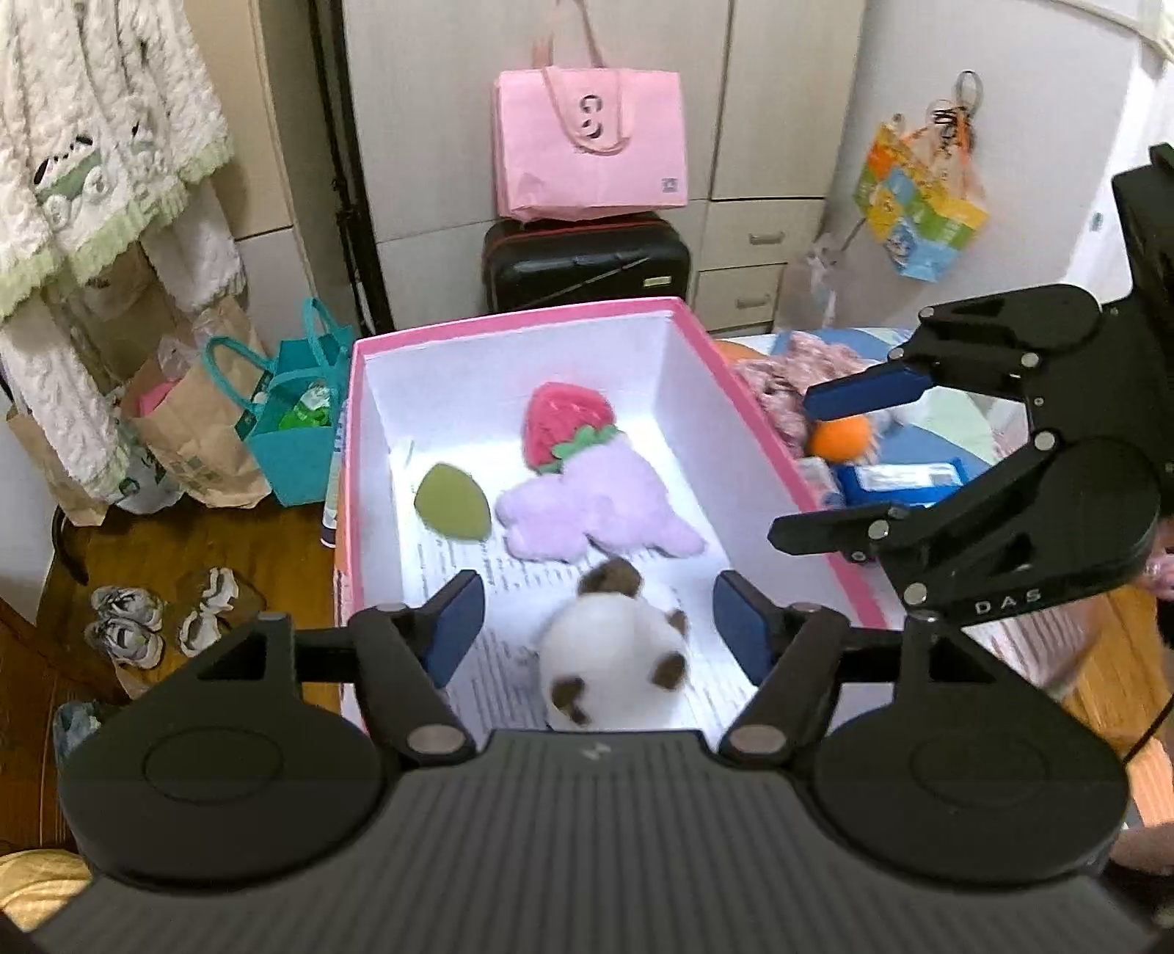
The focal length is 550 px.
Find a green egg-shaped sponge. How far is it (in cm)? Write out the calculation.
Location: (451, 503)
Endpoints: (419, 484), (492, 527)
Span in pixels = √((492 - 419)² + (527 - 484)²) = 85 px
Physical span ≈ 5.2 cm
Distance from the camera = focal length × physical span / span in pixels = 550 × 5.2 / 85 = 33.6 cm
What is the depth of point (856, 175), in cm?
104.5
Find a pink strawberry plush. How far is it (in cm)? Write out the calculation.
Location: (560, 422)
Endpoints: (523, 444), (602, 395)
Span in pixels = √((602 - 523)² + (444 - 395)²) = 93 px
Physical span ≈ 6.2 cm
Distance from the camera = focal length × physical span / span in pixels = 550 × 6.2 / 93 = 36.7 cm
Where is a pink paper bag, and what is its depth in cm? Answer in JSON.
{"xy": [591, 153], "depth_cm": 80.8}
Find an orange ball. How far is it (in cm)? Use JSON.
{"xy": [841, 439], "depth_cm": 37.6}
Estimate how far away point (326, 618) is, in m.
0.961
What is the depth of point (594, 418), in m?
0.357
